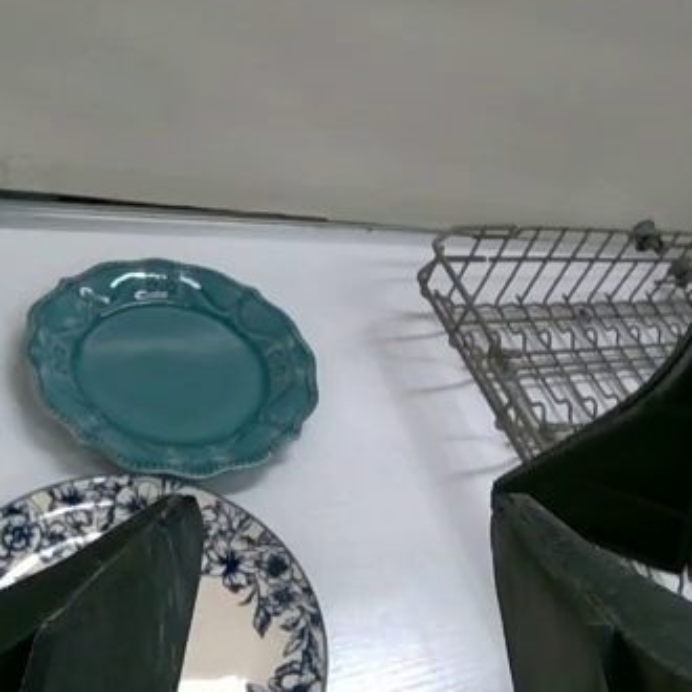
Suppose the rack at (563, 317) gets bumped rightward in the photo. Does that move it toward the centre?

No

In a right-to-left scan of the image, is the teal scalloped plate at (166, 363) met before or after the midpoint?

After

